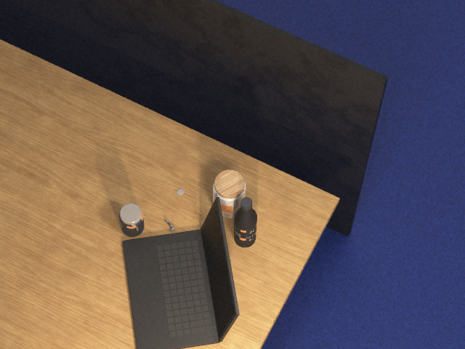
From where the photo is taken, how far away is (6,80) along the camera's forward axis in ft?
11.890

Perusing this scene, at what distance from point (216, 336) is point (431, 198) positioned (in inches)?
46.43

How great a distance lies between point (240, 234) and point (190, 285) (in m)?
0.190

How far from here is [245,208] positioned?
126.22 inches

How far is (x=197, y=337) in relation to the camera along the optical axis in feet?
10.757

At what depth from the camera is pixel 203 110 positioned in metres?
3.835

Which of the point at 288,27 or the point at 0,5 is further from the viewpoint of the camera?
the point at 288,27

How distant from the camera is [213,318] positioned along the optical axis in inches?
130.00

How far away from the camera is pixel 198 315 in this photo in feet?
10.840

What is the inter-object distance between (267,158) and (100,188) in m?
0.642

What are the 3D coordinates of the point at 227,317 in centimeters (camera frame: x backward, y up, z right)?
(-318.1, -36.3, -1.2)

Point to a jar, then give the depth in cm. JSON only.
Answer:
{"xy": [229, 191], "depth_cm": 332.2}

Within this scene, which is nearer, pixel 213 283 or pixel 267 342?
pixel 213 283

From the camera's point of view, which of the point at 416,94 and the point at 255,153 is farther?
the point at 416,94

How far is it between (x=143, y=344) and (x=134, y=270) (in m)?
0.207

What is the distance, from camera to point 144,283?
3343mm

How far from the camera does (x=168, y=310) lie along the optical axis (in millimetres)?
3310

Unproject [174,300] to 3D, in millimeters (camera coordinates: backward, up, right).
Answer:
(-3321, -335, -153)
